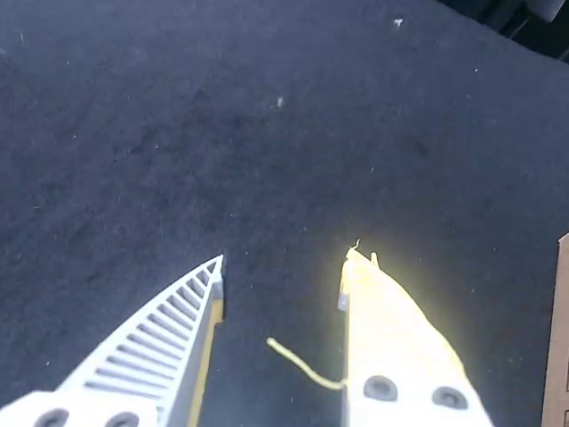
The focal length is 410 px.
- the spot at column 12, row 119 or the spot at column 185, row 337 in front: The spot at column 185, row 337.
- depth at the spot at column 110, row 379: 8.2 cm.
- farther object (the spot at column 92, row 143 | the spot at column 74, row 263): The spot at column 92, row 143.
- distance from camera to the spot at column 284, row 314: 22.5 cm.
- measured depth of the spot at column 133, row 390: 8.0 cm.
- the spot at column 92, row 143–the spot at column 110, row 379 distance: 22.0 cm.
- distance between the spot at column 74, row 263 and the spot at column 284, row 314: 12.1 cm.
